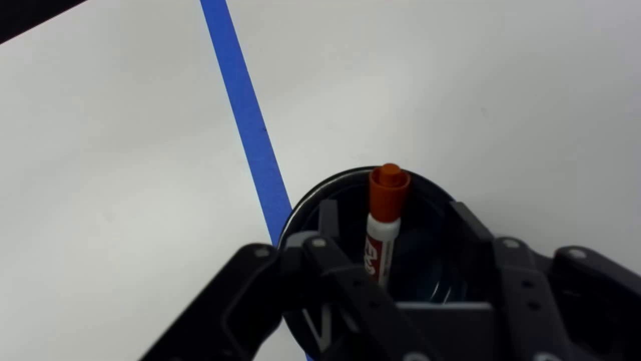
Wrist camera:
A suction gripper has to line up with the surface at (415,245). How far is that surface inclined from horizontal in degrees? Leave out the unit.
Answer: 31
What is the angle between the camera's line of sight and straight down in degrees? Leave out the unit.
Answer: 16
